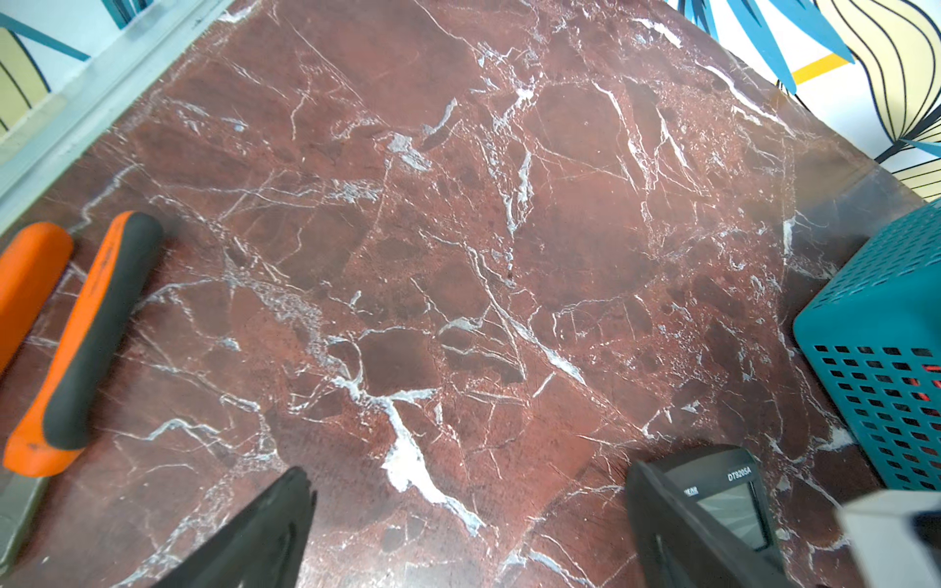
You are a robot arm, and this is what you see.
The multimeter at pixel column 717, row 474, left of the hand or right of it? right
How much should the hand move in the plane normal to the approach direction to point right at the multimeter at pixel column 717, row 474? right by 15.3 cm, down by 9.7 cm
